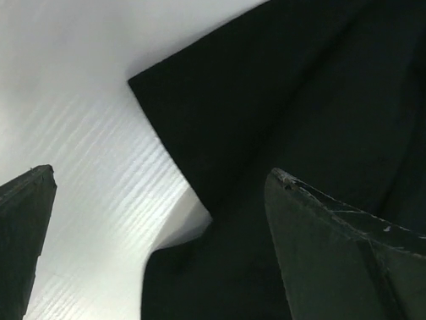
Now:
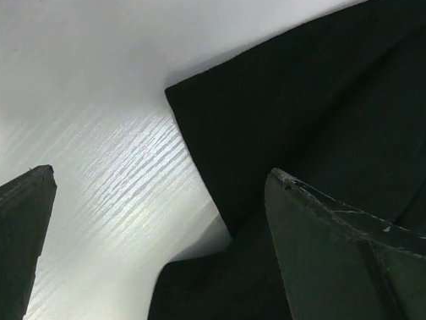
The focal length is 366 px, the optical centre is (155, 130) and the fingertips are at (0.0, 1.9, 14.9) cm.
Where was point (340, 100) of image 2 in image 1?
[306, 77]
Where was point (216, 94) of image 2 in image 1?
[180, 81]
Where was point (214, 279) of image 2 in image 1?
[199, 264]
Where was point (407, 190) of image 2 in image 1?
[388, 164]
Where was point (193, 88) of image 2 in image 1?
[155, 77]
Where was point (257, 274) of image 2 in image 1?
[243, 257]
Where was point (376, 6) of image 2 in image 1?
out of view
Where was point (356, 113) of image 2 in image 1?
[323, 88]
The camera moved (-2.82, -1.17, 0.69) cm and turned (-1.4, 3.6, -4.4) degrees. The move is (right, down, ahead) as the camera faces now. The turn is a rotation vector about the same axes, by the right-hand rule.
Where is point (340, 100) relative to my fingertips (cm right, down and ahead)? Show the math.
In image 1: (306, 77)
Lens distortion: small
With the camera's turn undone = (306, 77) rotated by (1.4, -3.6, 4.4) degrees = (284, 80)
Parallax in x = 284 - 340 = -56 px
Pixels from centre = 284 - 155 = 129 px
Depth = (focal length * move right - pixels from centre * move ahead) / parallax = (366 * (-2.82) - 129 * 0.69) / (-56) = (-1032.12 - 89.01) / (-56) = -1121.13 / (-56) = 20.0 cm
Right of the camera = (x - centre x) * depth / focal length = (340 - 155) * 20.0 / 366 = 10.1 cm
Down from the camera = (y - centre y) * depth / focal length = (100 - 130) * 20.0 / 366 = -1.6 cm
From the fingertips = (right, down, depth) - fingertips = (10.1, -1.6, 20.0) - (0.0, 1.9, 14.9) = (10.1, -3.5, 5.1) cm
Between the fingers? no
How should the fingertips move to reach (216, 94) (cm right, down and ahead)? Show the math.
In image 1: (180, 81)
Lens distortion: small
With the camera's turn undone = (180, 81) rotated by (1.4, -3.6, 4.4) degrees = (161, 73)
Parallax in x = 161 - 216 = -55 px
Pixels from centre = 161 - 155 = 6 px
Depth = (focal length * move right - pixels from centre * move ahead) / parallax = (366 * (-2.82) - 6 * 0.69) / (-55) = (-1032.12 - 4.14) / (-55) = -1036.26 / (-55) = 18.8 cm
Right of the camera = (x - centre x) * depth / focal length = (216 - 155) * 18.8 / 366 = 3.1 cm
Down from the camera = (y - centre y) * depth / focal length = (94 - 130) * 18.8 / 366 = -1.8 cm
From the fingertips = (right, down, depth) - fingertips = (3.1, -1.8, 18.8) - (0.0, 1.9, 14.9) = (3.1, -3.7, 3.9) cm
Between the fingers? no
